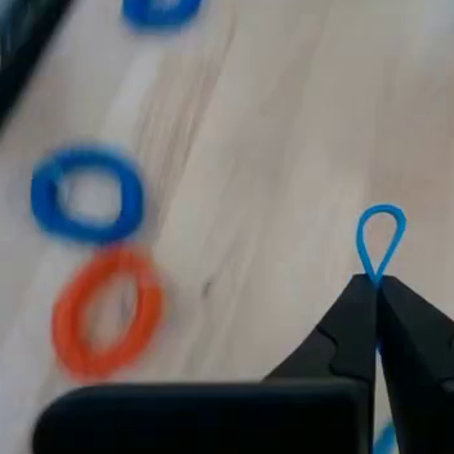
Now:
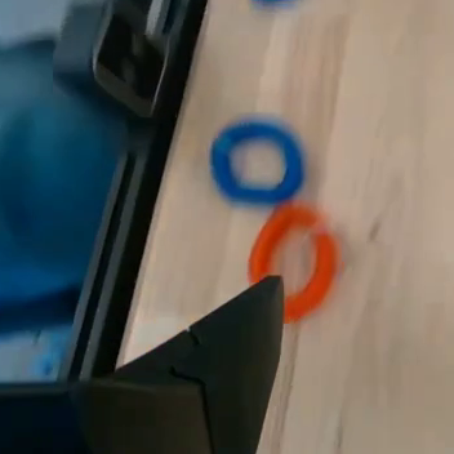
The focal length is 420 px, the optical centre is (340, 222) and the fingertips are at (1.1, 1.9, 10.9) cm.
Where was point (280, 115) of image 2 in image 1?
[127, 146]
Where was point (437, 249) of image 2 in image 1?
[269, 316]
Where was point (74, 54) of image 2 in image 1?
out of view
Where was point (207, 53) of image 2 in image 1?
[55, 62]
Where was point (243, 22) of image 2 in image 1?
[106, 39]
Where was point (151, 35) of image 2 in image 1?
out of view
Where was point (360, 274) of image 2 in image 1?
[184, 333]
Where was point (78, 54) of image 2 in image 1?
out of view
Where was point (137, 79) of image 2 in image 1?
out of view
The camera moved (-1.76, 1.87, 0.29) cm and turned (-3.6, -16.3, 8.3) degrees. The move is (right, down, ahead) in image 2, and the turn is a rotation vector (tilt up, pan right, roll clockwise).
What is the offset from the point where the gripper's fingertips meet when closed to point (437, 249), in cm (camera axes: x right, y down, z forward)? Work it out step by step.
Match in image 1: (269, 316)
Lens distortion: small
With the camera's turn undone = (269, 316) rotated by (3.6, 16.3, -8.3) degrees = (401, 289)
Parallax in y = 289 − 249 = 40 px
Pixels from centre = 289 − 222 = 67 px
Depth = (focal length × move down − pixels from centre × move ahead) ÷ parallax = (420 × 1.87 − 67 × 0.29) ÷ 40 = (785.4 − 19.43) ÷ 40 = 765.97 ÷ 40 = 19.1 cm
Right of the camera = (x − centre x) × depth ÷ focal length = (437 − 340) × 19.1 ÷ 420 = 4.4 cm
Down from the camera = (y − centre y) × depth ÷ focal length = (249 − 222) × 19.1 ÷ 420 = 1.2 cm
From the fingertips = (right, down, depth) − fingertips = (4.4, 1.2, 19.1) − (1.1, 1.9, 10.9) = (3.3, -0.7, 8.2) cm
If I closed now, would that point be between the fingertips? no
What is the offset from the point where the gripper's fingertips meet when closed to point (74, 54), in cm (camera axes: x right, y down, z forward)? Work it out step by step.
Match in image 1: out of view, so can't triangulate
Estimated depth ≈ 19.6 cm
Right of the camera ≈ -12.6 cm
Down from the camera ≈ -7.9 cm
From the fingertips = (right, down, depth) − fingertips = (-12.6, -7.9, 19.6) − (1.1, 1.9, 10.9) = (-13.7, -9.8, 8.7) cm
If I closed now, would that point be between the fingertips? no
